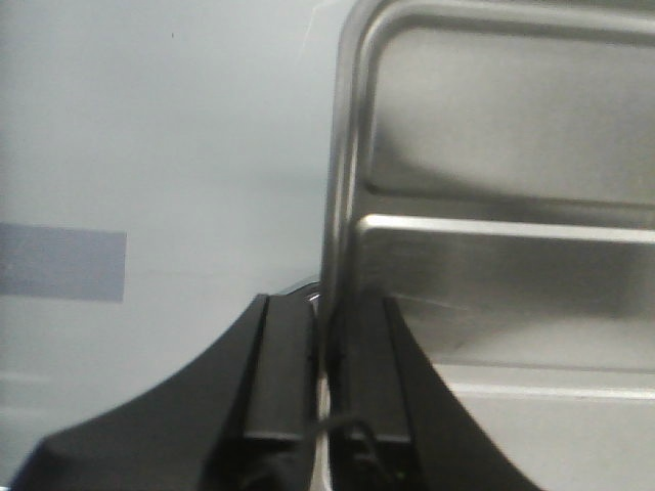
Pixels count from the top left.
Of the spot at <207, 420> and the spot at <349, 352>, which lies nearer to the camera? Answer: The spot at <207, 420>.
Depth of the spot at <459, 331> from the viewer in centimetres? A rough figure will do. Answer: 14 centimeters.
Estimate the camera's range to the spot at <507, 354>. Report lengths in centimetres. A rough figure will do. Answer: 14 centimeters.
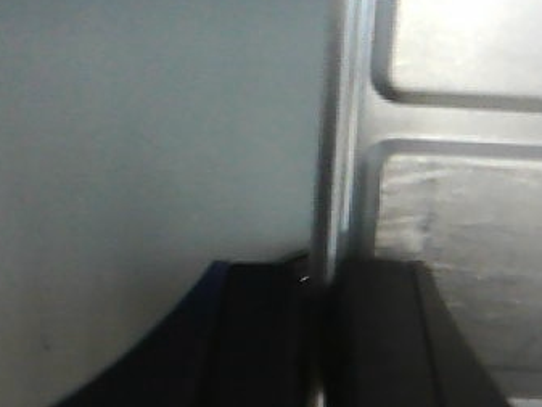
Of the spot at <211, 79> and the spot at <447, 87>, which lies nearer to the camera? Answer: The spot at <447, 87>.
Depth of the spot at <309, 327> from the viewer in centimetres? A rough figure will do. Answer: 10 centimeters.
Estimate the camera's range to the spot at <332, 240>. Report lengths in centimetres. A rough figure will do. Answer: 12 centimeters.
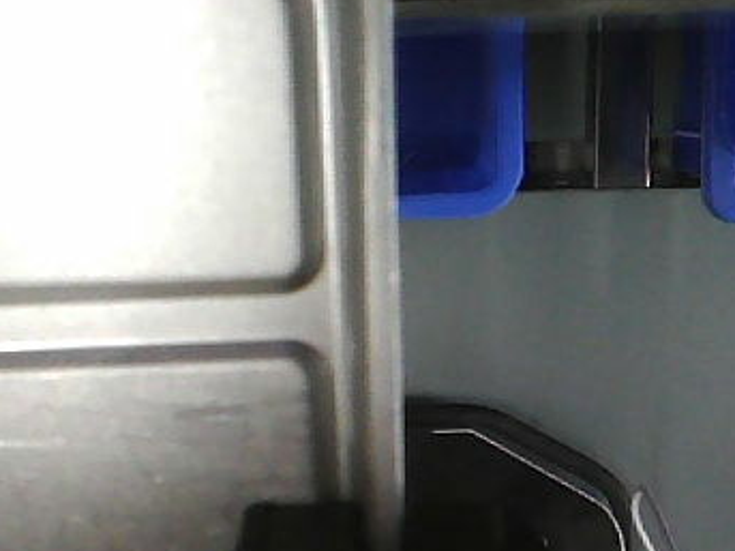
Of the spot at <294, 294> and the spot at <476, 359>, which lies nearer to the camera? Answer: The spot at <294, 294>.
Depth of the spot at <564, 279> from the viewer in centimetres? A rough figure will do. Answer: 95 centimeters.
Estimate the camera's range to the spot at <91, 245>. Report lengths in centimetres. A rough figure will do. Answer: 12 centimeters.
